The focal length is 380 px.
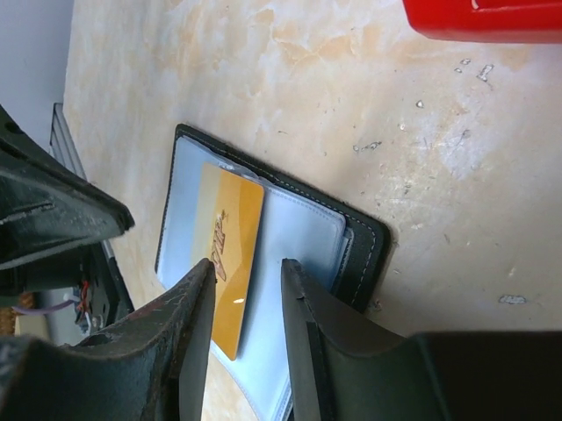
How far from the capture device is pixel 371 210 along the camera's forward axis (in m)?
0.130

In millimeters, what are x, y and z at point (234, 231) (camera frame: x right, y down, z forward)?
(-22, 10, 174)

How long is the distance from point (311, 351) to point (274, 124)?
0.370 ft

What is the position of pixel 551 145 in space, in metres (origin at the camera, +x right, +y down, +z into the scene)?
(0.063, -0.015, 0.091)

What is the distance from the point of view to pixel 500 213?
9.9 cm

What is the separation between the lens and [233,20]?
192 mm

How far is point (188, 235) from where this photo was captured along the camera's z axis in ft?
0.699

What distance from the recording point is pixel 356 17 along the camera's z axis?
0.437 ft

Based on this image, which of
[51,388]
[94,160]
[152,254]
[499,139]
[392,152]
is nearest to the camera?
[51,388]

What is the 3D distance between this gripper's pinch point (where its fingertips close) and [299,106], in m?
0.067

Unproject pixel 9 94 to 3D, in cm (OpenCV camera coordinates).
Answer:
(-40.7, -17.4, 54.2)

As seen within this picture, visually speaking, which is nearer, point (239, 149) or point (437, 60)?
point (437, 60)

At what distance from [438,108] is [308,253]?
6.5 cm

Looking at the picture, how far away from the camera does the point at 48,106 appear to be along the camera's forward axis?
583 mm

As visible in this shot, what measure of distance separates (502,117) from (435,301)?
0.175 feet

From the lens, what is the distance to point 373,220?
0.126 meters

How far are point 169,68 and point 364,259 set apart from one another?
7.73 inches

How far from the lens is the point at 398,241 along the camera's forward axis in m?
0.122

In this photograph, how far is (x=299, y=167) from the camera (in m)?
0.156

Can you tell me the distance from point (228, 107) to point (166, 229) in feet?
0.297

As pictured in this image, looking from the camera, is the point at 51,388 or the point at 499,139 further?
the point at 499,139

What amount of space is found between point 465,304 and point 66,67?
639 millimetres

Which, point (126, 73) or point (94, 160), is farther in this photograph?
point (94, 160)

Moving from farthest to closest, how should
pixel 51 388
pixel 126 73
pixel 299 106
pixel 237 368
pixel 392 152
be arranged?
1. pixel 126 73
2. pixel 237 368
3. pixel 299 106
4. pixel 392 152
5. pixel 51 388

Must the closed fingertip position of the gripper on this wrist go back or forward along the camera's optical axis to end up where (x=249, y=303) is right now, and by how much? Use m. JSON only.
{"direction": "forward", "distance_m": 0.022}

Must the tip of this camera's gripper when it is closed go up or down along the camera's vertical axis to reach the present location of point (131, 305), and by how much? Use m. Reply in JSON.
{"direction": "down", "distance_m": 0.062}

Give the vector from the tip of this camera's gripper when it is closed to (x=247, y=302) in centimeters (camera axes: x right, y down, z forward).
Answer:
(-0.3, 2.0, 2.3)
